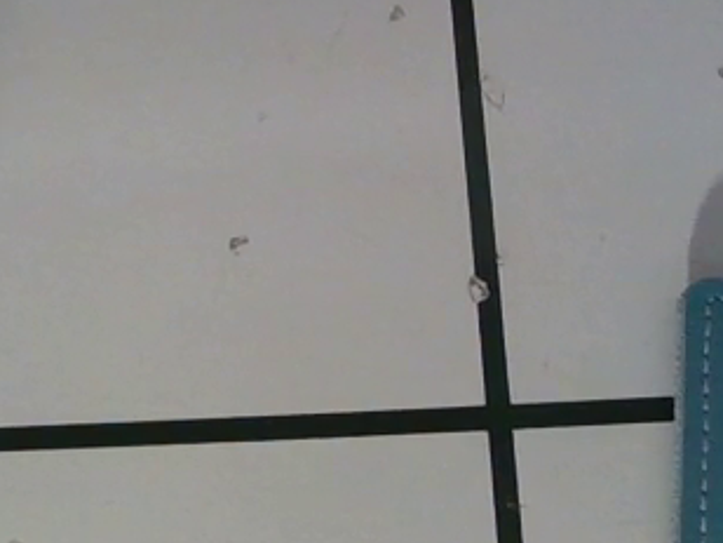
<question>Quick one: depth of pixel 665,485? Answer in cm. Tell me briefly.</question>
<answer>In this image, the depth of pixel 665,485 is roughly 15.0 cm.</answer>
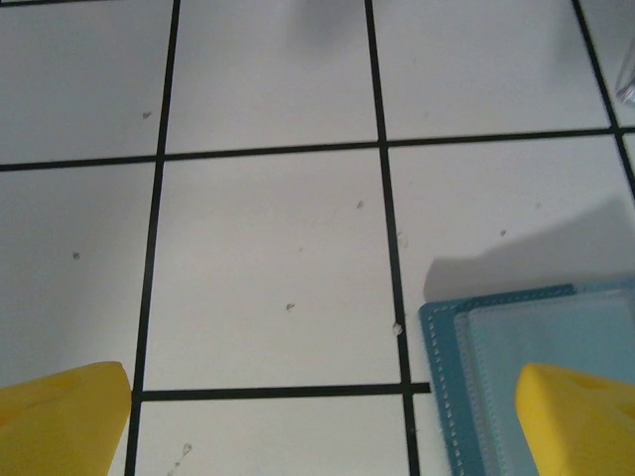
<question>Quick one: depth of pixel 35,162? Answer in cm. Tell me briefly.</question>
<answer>In this image, the depth of pixel 35,162 is roughly 18.0 cm.</answer>
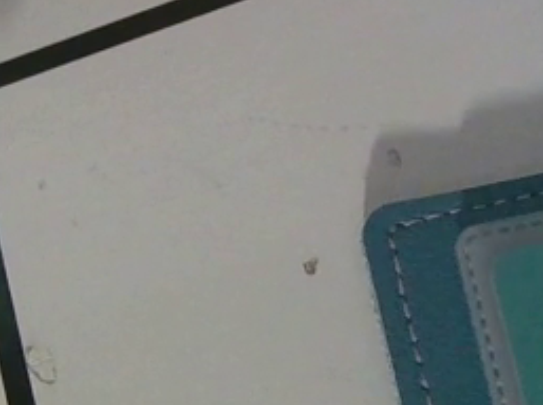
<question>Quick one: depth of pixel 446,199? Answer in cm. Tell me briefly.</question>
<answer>In this image, the depth of pixel 446,199 is roughly 11.5 cm.</answer>
